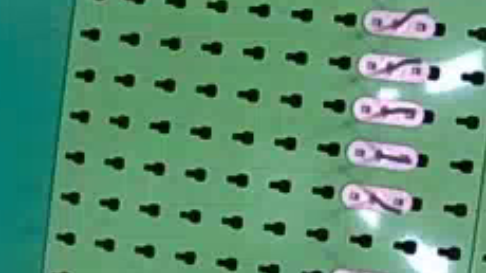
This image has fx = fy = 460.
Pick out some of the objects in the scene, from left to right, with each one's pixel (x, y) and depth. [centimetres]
1. pink plastic clip: [353, 195]; 64.1 cm
2. pink plastic clip: [372, 111]; 63.6 cm
3. pink plastic clip: [396, 157]; 63.1 cm
4. pink plastic clip: [413, 70]; 63.3 cm

